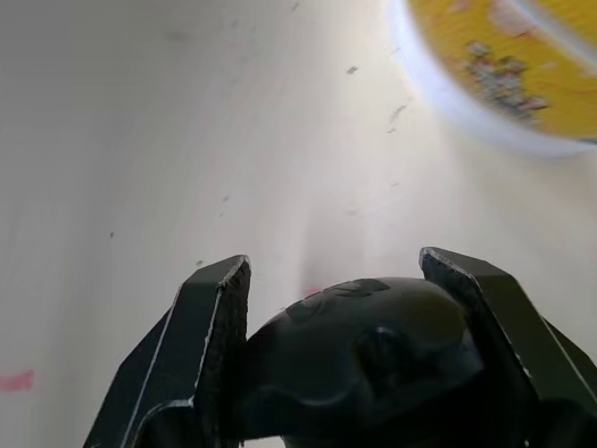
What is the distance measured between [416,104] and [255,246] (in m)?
0.09

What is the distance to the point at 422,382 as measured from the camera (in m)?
0.06

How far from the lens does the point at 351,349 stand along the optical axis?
0.204 ft

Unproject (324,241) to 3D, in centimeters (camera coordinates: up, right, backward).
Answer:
(-0.6, 0.9, -14.7)

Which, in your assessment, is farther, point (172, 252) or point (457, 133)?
point (457, 133)

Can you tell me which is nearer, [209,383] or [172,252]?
[209,383]

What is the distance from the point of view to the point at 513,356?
6.1 centimetres

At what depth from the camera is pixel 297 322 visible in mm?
71

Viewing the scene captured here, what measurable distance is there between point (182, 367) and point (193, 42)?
13.7 cm

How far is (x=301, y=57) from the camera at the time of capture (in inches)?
6.77

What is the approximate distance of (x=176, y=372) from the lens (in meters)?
0.06

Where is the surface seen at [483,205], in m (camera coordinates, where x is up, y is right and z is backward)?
(0.007, 0.068, -0.164)

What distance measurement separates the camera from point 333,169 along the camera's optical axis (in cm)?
15.7

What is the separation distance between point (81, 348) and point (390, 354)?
9.8 cm

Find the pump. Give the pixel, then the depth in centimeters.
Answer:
[367, 363], 6.1 centimeters

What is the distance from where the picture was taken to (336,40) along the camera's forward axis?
7.01 inches

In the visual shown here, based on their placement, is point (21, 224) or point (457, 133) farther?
point (457, 133)

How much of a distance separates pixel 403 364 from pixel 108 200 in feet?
0.36
